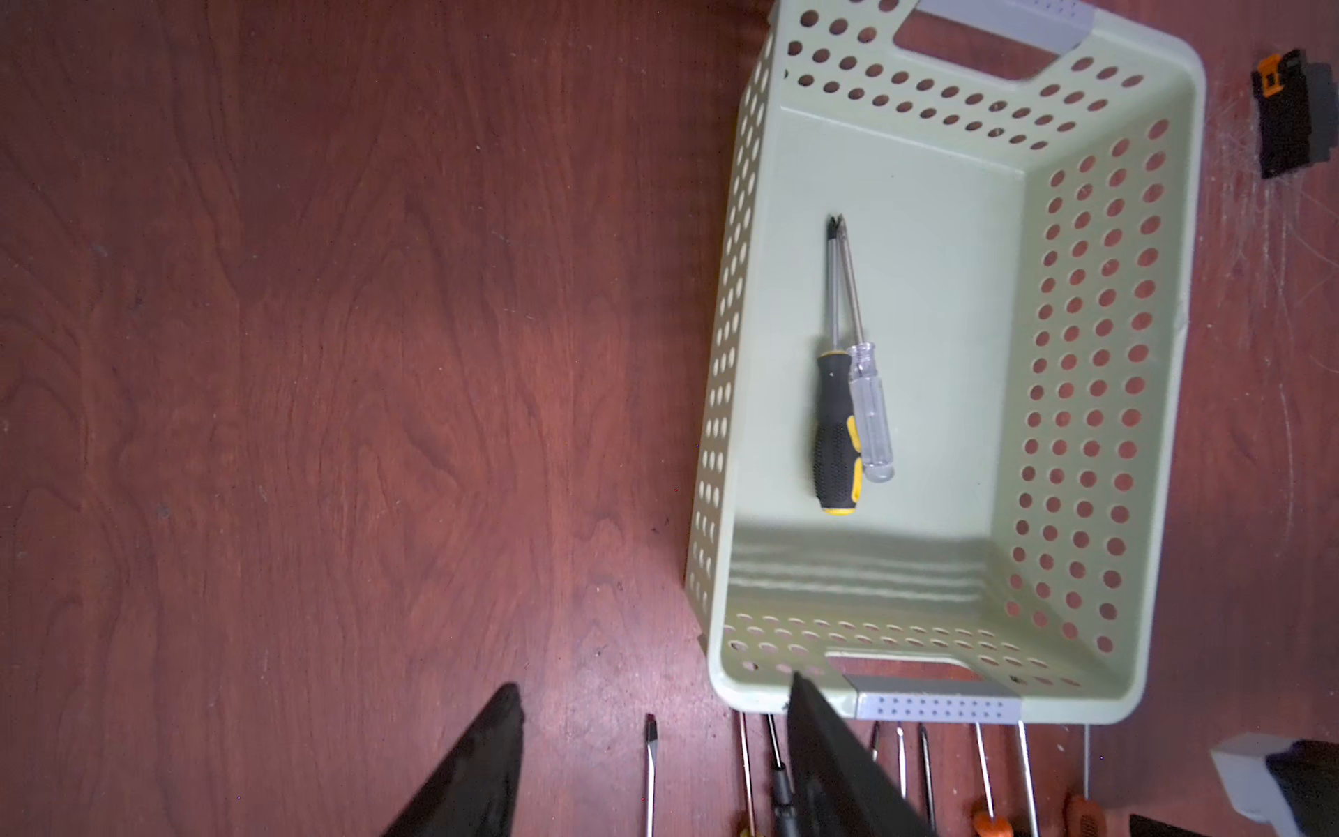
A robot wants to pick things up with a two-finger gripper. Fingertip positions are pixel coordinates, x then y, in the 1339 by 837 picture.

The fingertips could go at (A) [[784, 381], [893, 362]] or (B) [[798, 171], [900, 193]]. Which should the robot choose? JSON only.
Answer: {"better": "A", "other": "misses"}

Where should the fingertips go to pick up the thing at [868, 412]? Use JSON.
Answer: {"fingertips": [[789, 442], [886, 384]]}

